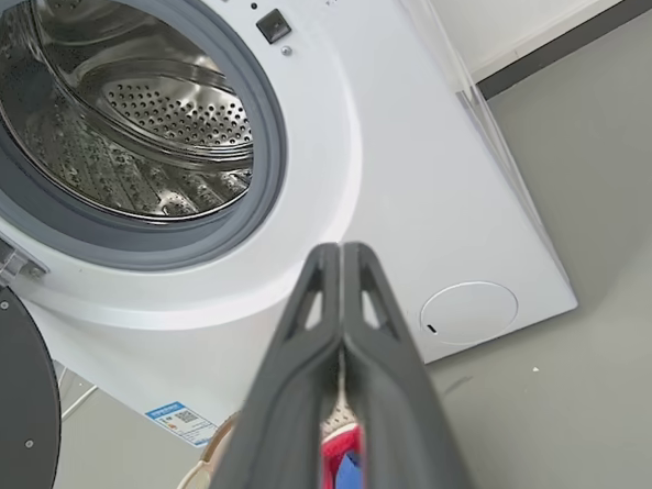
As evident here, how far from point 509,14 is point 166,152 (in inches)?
26.16

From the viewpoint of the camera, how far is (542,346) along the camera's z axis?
659mm

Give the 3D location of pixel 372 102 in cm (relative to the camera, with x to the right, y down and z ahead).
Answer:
(3.8, -12.1, 46.1)

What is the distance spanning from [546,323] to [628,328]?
9.4 cm

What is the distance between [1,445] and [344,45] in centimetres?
52.3

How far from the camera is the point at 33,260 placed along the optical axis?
0.625m

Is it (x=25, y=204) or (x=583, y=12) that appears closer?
(x=25, y=204)

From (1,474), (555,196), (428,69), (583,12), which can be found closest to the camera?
(428,69)

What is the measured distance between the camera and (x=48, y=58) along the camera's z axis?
0.853 metres

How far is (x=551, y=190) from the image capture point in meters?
0.819

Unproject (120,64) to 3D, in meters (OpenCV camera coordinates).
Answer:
(-0.328, -0.287, 0.856)

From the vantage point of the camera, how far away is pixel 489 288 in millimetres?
608

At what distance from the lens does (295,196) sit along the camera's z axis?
0.551m

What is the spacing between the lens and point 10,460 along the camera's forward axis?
56.5 cm

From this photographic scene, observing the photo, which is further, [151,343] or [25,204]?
[151,343]

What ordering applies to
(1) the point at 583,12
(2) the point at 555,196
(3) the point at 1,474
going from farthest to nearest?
(1) the point at 583,12 > (2) the point at 555,196 > (3) the point at 1,474

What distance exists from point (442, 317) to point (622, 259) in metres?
0.244

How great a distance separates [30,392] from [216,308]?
21.7cm

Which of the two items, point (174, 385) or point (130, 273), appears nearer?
point (130, 273)

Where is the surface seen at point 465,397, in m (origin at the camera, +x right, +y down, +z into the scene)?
(0.171, 0.189, 0.678)

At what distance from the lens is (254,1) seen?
42.8cm

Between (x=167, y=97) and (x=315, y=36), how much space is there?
0.516 m

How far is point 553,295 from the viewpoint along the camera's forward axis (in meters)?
0.615
